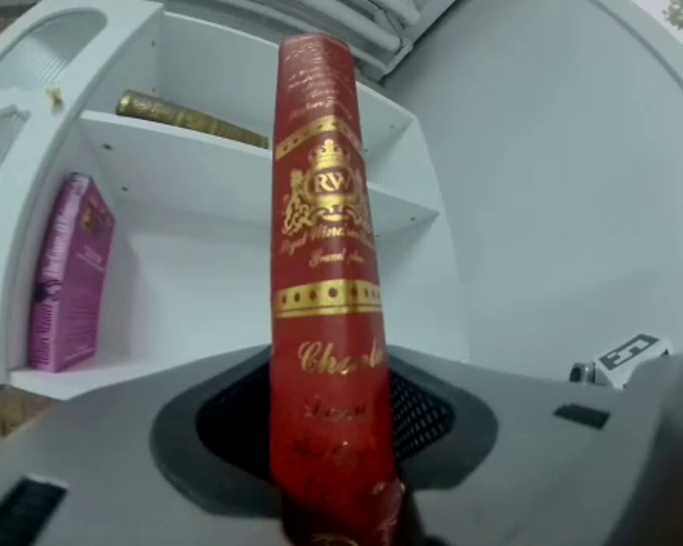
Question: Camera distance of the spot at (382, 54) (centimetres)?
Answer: Close to 82.1cm.

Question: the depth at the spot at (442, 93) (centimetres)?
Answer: 81.4cm.

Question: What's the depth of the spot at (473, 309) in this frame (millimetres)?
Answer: Close to 757mm.

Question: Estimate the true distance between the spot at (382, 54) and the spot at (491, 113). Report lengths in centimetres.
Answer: Somewhere around 61.2cm.

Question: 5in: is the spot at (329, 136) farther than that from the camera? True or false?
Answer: False.

